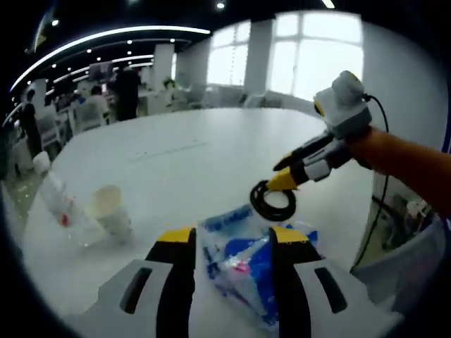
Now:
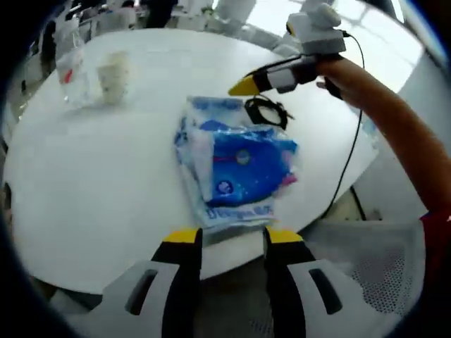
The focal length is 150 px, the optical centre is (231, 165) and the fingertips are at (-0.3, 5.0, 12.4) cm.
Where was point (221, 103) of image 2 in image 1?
[233, 217]
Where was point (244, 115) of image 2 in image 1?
[257, 218]
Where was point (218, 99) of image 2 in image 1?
[228, 214]
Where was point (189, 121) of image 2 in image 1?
[211, 249]
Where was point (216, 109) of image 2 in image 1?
[230, 225]
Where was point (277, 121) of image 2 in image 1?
[285, 204]
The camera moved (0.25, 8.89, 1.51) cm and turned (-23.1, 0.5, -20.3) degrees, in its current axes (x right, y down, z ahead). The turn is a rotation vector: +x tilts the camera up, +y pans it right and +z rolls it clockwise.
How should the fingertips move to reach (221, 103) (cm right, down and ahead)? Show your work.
In image 1: (233, 217)
Lens distortion: too large to triangulate
Depth: about 24.1 cm
Right of the camera: about -1.7 cm
Down from the camera: about -10.5 cm
Offset = (right, down, depth) - fingertips = (-1.7, -10.5, 24.1) - (-0.3, 5.0, 12.4) = (-1.4, -15.5, 11.7) cm
Between the fingers? no
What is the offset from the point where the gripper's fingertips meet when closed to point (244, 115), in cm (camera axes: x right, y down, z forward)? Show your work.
In image 1: (257, 218)
Lens distortion: too large to triangulate
Depth: about 27.5 cm
Right of the camera: about 2.4 cm
Down from the camera: about -9.5 cm
Offset = (right, down, depth) - fingertips = (2.4, -9.5, 27.5) - (-0.3, 5.0, 12.4) = (2.7, -14.5, 15.1) cm
Between the fingers? no
